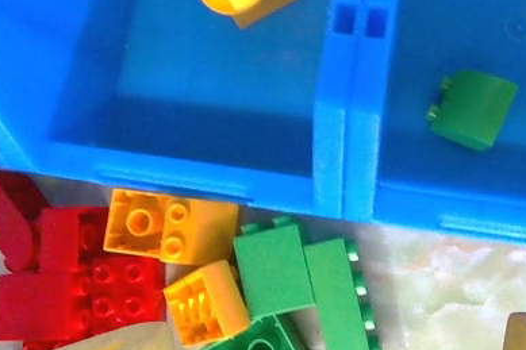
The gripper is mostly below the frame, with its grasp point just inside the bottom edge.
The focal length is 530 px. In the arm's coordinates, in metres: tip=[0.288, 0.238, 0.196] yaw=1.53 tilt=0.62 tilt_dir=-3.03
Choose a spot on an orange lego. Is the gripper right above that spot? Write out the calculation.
Orange lego: pixel (207, 306)
Spot straight below the gripper: (376, 270)
Gap right in the picture ~ -0.077 m
Gap up in the picture ~ -0.013 m
Picture right, in the arm's axes = (cos(yaw), sin(yaw)) = (cos(1.53), sin(1.53)) = (0.041, 0.999)
Picture up, in the arm's axes = (-sin(yaw), cos(yaw)) = (-0.999, 0.041)
Move = gap right * picture right + gap up * picture up = -0.077 * (0.041, 0.999) + (-0.013) * (-0.999, 0.041) = (0.010, -0.077) m
New position = tip + move = (0.288, 0.238) + (0.010, -0.077) = (0.298, 0.161) m
Distance to move = sqrt(0.010**2 + (-0.077)**2) = 0.078 m
Lined up (within 0.02 m)? 0.078 >= 0.02, so no
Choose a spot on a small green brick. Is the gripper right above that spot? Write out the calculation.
Small green brick: pixel (273, 270)
Spot straight below the gripper: (376, 270)
Gap right in the picture ~ -0.046 m
Gap up in the picture ~ 0.003 m
Picture right, in the arm's axes = (cos(yaw), sin(yaw)) = (cos(1.53), sin(1.53)) = (0.041, 0.999)
Picture up, in the arm's axes = (-sin(yaw), cos(yaw)) = (-0.999, 0.041)
Move = gap right * picture right + gap up * picture up = -0.046 * (0.041, 0.999) + 0.003 * (-0.999, 0.041) = (-0.005, -0.046) m
New position = tip + move = (0.288, 0.238) + (-0.005, -0.046) = (0.283, 0.192) m
Distance to move = sqrt((-0.005)**2 + (-0.046)**2) = 0.046 m
Lined up (within 0.02 m)? 0.046 >= 0.02, so no
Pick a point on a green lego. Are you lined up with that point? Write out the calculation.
Green lego: pixel (468, 116)
Spot straight below the gripper: (376, 270)
Gap right in the picture ~ 0.047 m
Gap up in the picture ~ 0.072 m
Picture right, in the arm's axes = (cos(yaw), sin(yaw)) = (cos(1.53), sin(1.53)) = (0.041, 0.999)
Picture up, in the arm's axes = (-sin(yaw), cos(yaw)) = (-0.999, 0.041)
Move = gap right * picture right + gap up * picture up = 0.047 * (0.041, 0.999) + 0.072 * (-0.999, 0.041) = (-0.070, 0.050) m
New position = tip + move = (0.288, 0.238) + (-0.070, 0.050) = (0.218, 0.288) m
Distance to move = sqrt((-0.070)**2 + 0.050**2) = 0.086 m
Lined up (within 0.02 m)? 0.086 >= 0.02, so no
